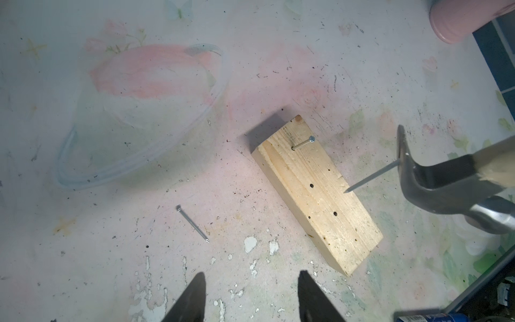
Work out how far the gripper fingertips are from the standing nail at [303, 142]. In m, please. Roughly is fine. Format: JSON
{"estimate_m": 0.18}

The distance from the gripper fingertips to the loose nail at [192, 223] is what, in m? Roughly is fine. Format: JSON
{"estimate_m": 0.17}

